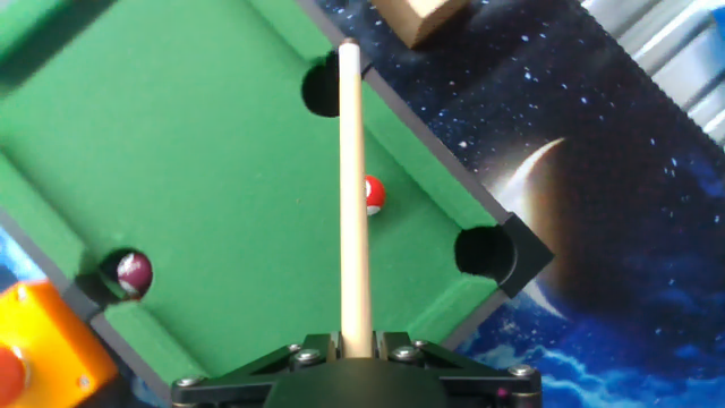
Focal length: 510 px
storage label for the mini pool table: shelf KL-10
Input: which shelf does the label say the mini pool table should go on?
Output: shelf KL-10
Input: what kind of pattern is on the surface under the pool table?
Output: it has a space print with stars, a planet and blue clouds.
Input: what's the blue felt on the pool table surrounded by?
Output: the felt is actually green, and it has a dark grey border around it.
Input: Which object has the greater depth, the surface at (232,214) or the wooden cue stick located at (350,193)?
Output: surface at (232,214)
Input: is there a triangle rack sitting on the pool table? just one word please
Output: no
